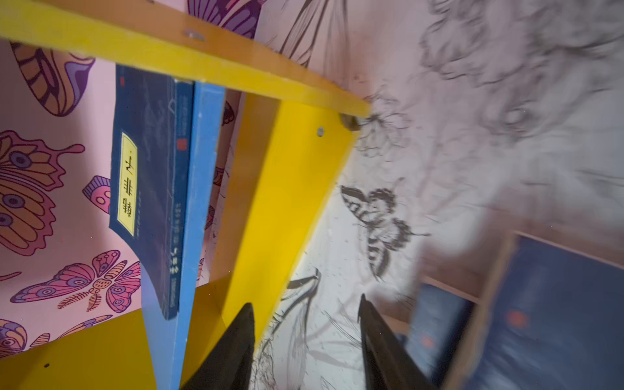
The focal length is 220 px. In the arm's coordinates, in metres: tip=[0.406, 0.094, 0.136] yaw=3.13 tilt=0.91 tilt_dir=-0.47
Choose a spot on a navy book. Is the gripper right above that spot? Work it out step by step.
Navy book: at (154, 98)
Spot straight below the gripper: (420, 244)
Error right in the image: about -0.097 m
Error up in the image: about 0.098 m
Image right, in the arm's axes = (cos(yaw), sin(yaw)) = (cos(3.13), sin(3.13)) = (-1.000, 0.012)
Image up, in the arm's axes = (-sin(yaw), cos(yaw)) = (-0.012, -1.000)
Move = error right * image right + error up * image up = -0.097 * (-1.000, 0.012) + 0.098 * (-0.012, -1.000) = (0.096, -0.099) m
Target = tip + move = (0.406, 0.094) + (0.096, -0.099) = (0.502, -0.005) m
Distance to move = sqrt(0.096^2 + (-0.099)^2) = 0.138 m
Lined up (within 0.02 m)? 0.138 >= 0.02, so no
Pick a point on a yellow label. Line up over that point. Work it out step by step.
Yellow label: at (126, 207)
Spot straight below the gripper: (420, 244)
Error right in the image: about -0.212 m
Error up in the image: about 0.021 m
Image right, in the arm's axes = (cos(yaw), sin(yaw)) = (cos(3.13), sin(3.13)) = (-1.000, 0.012)
Image up, in the arm's axes = (-sin(yaw), cos(yaw)) = (-0.012, -1.000)
Move = error right * image right + error up * image up = -0.212 * (-1.000, 0.012) + 0.021 * (-0.012, -1.000) = (0.212, -0.024) m
Target = tip + move = (0.406, 0.094) + (0.212, -0.024) = (0.618, 0.070) m
Distance to move = sqrt(0.212^2 + (-0.024)^2) = 0.213 m
Lined up before the move (within 0.02 m)? 0.213 >= 0.02, so no
